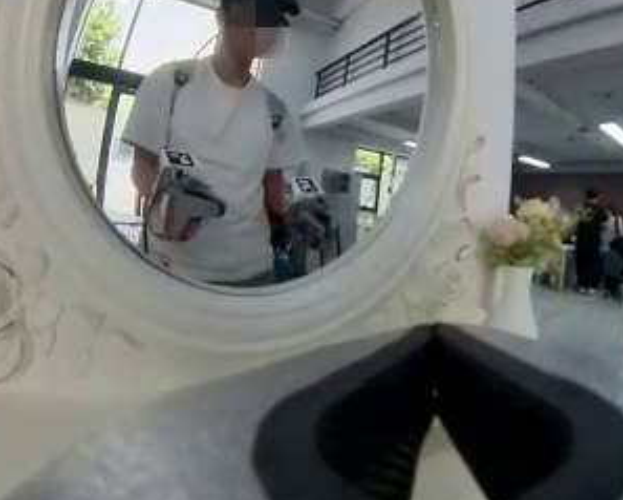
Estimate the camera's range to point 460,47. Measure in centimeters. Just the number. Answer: 35.8
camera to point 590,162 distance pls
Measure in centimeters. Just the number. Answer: 358.4
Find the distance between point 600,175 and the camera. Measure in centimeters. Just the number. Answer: 351.2
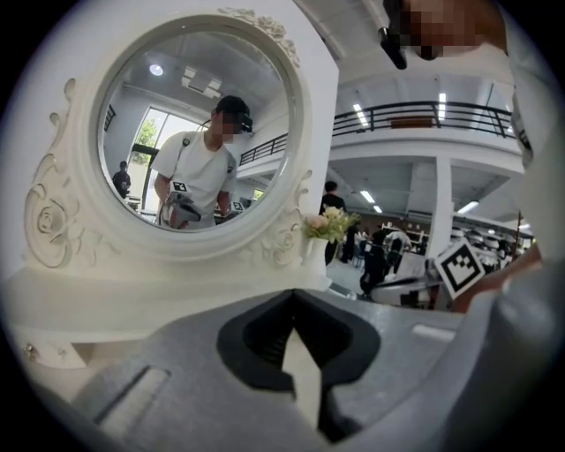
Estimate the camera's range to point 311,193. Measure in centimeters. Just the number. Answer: 46.2
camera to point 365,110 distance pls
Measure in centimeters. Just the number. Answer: 206.8
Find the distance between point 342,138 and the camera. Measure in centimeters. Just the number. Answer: 228.4
